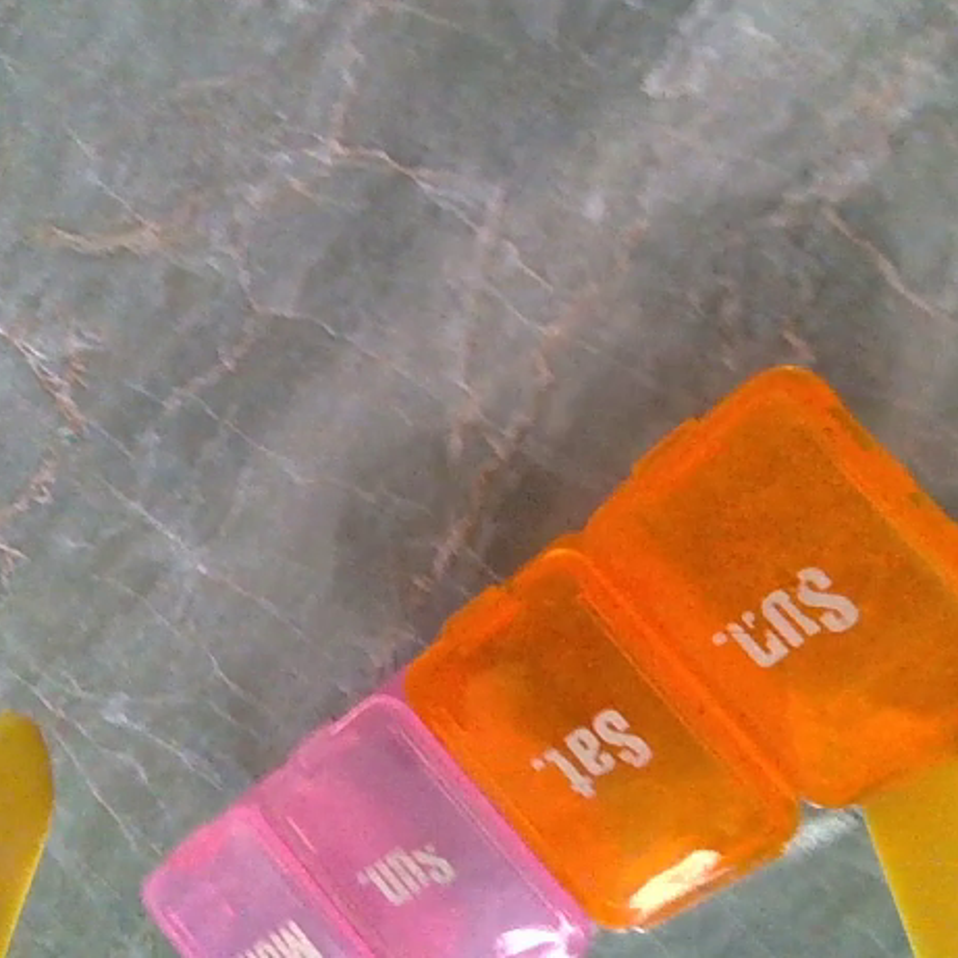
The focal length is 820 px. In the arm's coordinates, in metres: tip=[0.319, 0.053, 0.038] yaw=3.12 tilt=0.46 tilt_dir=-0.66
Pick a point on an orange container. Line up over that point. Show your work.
Orange container: at (697, 688)
Spot straight below the gripper: (461, 753)
Offset right in the image ~ 0.026 m
Offset up in the image ~ 0.012 m
Image right, in the arm's axes = (cos(yaw), sin(yaw)) = (cos(3.12), sin(3.12)) = (-1.000, 0.022)
Image up, in the arm's axes = (-sin(yaw), cos(yaw)) = (-0.022, -1.000)
Move = offset right * image right + offset up * image up = 0.026 * (-1.000, 0.022) + 0.012 * (-0.022, -1.000) = (-0.026, -0.011) m
New position = tip + move = (0.319, 0.053) + (-0.026, -0.011) = (0.293, 0.042) m
Distance to move = sqrt((-0.026)**2 + (-0.011)**2) = 0.028 m
Lined up before moving (within 0.02 m)? 0.028 >= 0.02, so no
